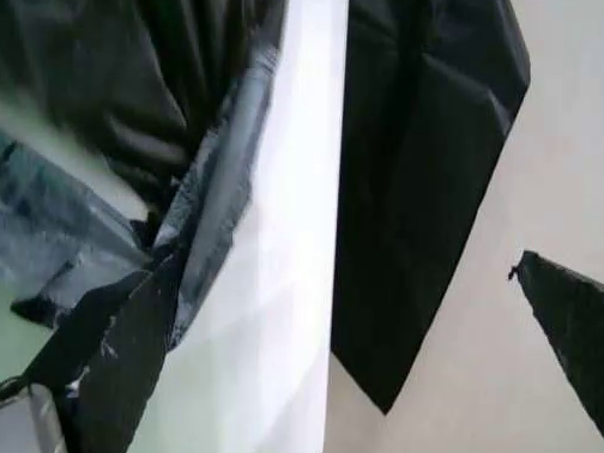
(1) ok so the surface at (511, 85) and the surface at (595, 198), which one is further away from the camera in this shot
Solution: The surface at (595, 198)
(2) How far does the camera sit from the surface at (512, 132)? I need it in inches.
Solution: 14.5 inches
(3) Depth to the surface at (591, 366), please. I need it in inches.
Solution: 3.8 inches
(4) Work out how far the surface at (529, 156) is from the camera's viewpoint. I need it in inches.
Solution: 14.5 inches
